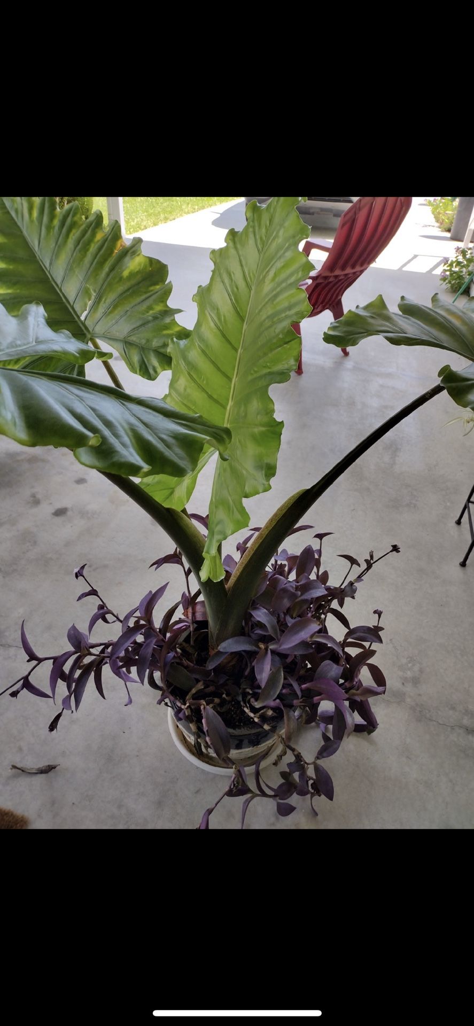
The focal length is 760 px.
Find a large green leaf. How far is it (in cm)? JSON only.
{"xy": [241, 360], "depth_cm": 132.7}
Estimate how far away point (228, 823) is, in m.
1.72
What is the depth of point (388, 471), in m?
2.99
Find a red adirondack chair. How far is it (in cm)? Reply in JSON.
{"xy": [351, 251], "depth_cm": 329.8}
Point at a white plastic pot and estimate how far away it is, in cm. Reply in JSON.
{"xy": [232, 755], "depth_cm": 173.3}
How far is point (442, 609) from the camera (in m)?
2.30
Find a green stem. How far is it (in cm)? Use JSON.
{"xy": [289, 520], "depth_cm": 144.3}
